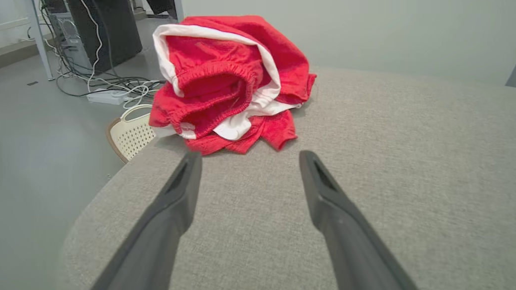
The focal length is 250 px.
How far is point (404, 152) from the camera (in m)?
0.25
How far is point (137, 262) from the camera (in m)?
0.06
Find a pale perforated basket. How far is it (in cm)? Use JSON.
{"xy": [129, 133], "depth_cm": 74.7}
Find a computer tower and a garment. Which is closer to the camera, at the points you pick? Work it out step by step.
Computer tower: pixel (73, 26), depth ≈ 112.1 cm
Garment: pixel (234, 68), depth ≈ 24.6 cm
Comparison: 24.6 < 112.1
Answer: garment
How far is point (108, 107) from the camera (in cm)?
111.2
